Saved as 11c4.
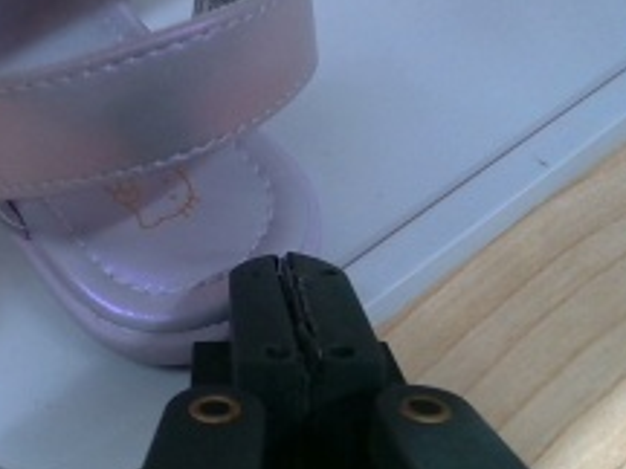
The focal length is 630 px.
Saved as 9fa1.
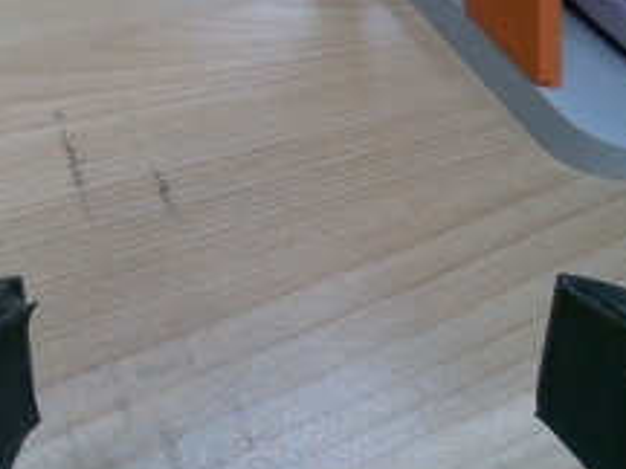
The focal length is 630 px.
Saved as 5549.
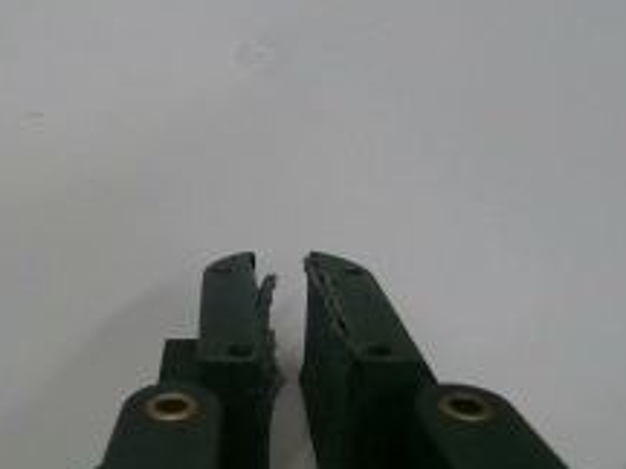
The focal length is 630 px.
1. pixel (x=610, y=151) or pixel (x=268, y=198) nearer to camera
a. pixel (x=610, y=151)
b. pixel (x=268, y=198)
b.
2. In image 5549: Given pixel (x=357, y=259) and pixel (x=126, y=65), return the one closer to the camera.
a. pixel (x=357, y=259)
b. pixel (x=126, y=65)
a.
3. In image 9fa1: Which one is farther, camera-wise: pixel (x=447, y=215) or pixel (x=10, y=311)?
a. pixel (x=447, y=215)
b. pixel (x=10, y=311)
a.
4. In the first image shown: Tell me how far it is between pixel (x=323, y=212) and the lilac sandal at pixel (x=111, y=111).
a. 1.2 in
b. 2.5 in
b.
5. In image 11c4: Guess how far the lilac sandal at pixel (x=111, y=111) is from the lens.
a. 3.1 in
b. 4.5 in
a.
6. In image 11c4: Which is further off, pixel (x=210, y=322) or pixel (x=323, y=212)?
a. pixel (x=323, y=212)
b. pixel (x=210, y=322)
a.
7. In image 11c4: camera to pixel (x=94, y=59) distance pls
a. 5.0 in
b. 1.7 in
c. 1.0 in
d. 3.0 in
d.
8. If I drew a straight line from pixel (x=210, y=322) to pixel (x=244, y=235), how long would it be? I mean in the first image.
0.8 in.
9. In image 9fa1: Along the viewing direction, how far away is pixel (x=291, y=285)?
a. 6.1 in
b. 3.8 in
a.
